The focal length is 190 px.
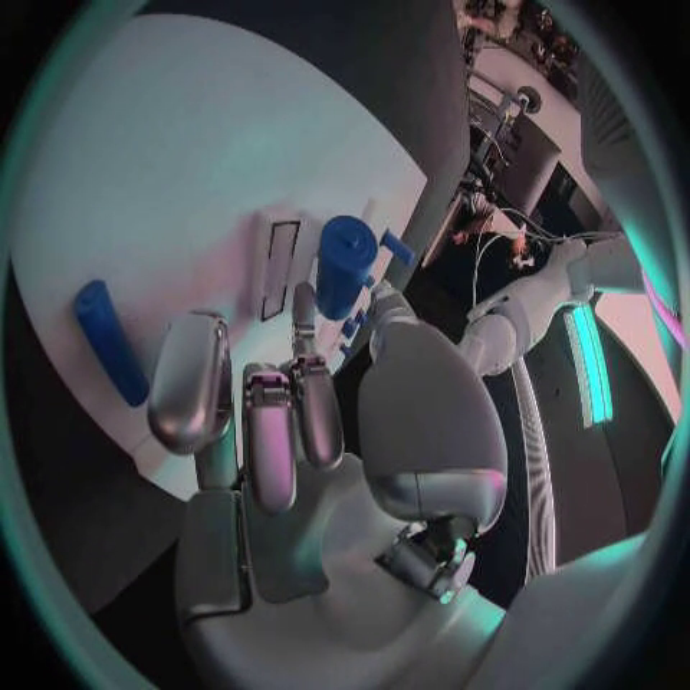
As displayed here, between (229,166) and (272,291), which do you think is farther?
(272,291)

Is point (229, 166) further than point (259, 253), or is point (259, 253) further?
point (259, 253)

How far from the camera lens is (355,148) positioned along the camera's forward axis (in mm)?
109

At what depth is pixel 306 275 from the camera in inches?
5.12

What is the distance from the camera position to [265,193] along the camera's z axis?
3.28 inches

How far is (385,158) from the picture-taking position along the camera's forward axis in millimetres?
139

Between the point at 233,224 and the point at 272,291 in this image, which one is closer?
the point at 233,224

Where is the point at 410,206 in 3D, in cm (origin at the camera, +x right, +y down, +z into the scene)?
(10.4, -16.3, 24.6)

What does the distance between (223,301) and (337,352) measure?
277 mm

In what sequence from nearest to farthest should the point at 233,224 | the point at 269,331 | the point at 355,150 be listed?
the point at 233,224 → the point at 355,150 → the point at 269,331

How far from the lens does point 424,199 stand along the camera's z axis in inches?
11.61

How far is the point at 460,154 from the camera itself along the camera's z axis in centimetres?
31.6

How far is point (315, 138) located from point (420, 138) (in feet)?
0.547

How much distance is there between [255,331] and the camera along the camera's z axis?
13.7 cm

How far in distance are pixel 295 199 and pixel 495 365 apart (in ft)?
1.098

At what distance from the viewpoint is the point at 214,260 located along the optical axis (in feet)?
0.268

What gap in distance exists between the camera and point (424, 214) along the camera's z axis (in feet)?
1.138

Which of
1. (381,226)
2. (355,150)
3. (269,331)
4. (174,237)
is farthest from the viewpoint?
(381,226)

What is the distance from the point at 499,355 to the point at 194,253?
374mm

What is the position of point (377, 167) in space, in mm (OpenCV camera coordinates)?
(33, -122, 138)

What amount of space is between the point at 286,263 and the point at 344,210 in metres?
0.067

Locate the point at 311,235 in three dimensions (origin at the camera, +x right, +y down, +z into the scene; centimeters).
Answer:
(-1.7, -5.3, 10.8)
